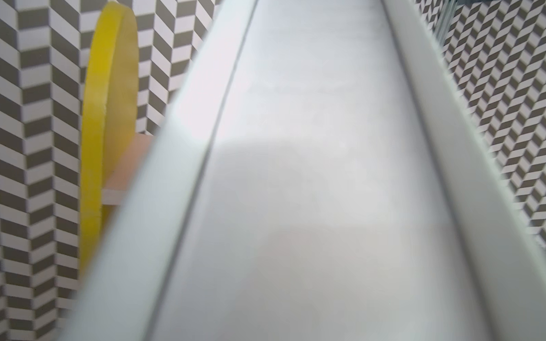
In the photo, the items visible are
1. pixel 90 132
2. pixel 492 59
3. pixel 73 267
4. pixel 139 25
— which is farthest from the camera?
pixel 492 59

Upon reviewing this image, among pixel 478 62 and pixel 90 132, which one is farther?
pixel 478 62

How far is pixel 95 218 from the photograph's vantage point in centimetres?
19.6

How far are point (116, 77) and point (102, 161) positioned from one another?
0.215 feet

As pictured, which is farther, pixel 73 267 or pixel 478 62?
pixel 478 62

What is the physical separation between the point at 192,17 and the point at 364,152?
41.6cm

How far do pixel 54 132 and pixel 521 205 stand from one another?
3.058 feet

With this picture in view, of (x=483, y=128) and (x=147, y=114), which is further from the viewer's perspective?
(x=483, y=128)

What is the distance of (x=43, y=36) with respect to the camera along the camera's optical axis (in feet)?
1.062

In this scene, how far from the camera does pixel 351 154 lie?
0.189 feet

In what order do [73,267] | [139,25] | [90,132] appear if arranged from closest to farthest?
[90,132] → [139,25] → [73,267]

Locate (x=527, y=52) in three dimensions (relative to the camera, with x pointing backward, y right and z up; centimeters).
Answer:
(-49.2, 63.3, 28.0)

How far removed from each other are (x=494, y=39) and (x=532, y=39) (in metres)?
0.080

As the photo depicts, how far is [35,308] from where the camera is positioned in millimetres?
416

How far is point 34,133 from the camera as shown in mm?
348

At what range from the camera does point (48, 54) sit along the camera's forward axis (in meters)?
0.330

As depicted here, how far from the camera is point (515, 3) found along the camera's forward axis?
51.5cm

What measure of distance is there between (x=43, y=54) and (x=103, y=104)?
23.3cm

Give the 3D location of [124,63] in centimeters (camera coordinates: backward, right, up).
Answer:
(-21.9, -12.3, 8.4)

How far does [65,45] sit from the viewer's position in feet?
1.095

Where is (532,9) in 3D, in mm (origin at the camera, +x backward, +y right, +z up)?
(-488, 639, 377)

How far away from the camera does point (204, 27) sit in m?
0.394

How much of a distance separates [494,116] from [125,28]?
30.94 inches
